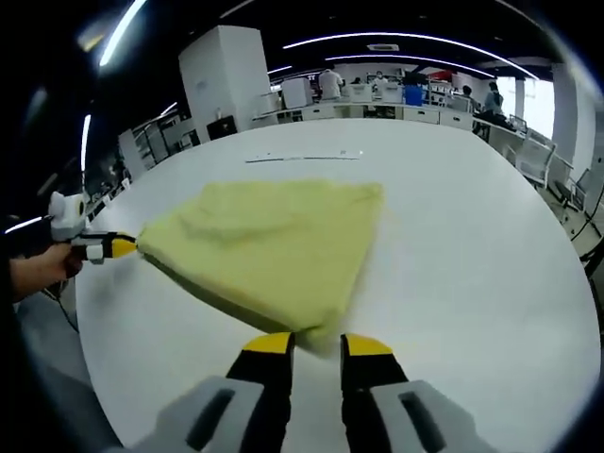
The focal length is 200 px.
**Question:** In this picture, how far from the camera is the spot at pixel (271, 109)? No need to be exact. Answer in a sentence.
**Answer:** The spot at pixel (271, 109) appears at a camera distance of 210 cm.

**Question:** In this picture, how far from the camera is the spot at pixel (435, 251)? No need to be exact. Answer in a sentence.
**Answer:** The spot at pixel (435, 251) appears at a camera distance of 17 cm.

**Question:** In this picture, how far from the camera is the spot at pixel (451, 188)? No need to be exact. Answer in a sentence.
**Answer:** The spot at pixel (451, 188) appears at a camera distance of 25 cm.

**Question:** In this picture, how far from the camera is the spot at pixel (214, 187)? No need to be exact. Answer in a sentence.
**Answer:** The spot at pixel (214, 187) appears at a camera distance of 36 cm.

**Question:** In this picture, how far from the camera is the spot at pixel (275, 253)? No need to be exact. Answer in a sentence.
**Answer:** The spot at pixel (275, 253) appears at a camera distance of 19 cm.

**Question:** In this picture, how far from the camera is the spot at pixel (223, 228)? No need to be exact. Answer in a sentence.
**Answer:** The spot at pixel (223, 228) appears at a camera distance of 23 cm.

